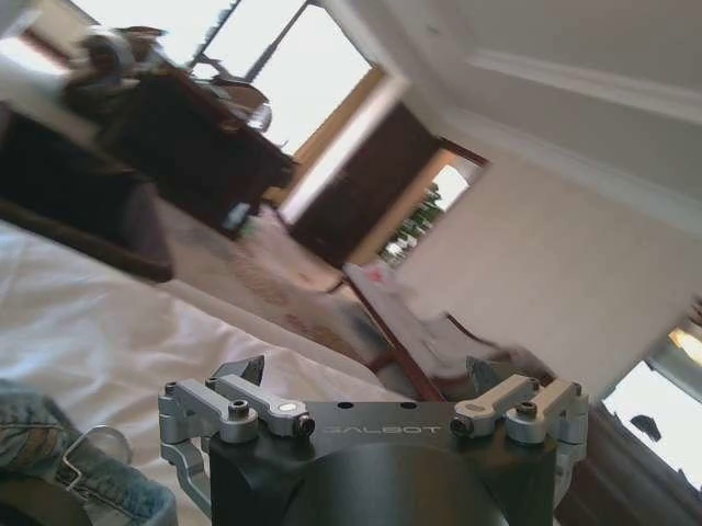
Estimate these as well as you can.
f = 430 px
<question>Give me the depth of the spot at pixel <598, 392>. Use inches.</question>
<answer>119.1 inches</answer>
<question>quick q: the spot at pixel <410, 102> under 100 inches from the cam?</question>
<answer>no</answer>
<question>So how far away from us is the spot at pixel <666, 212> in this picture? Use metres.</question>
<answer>3.248 metres</answer>
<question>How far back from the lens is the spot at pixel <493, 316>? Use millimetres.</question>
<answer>3802 millimetres</answer>
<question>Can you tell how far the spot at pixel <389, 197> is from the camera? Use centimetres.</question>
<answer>531.7 centimetres</answer>
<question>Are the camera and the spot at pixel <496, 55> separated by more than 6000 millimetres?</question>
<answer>no</answer>
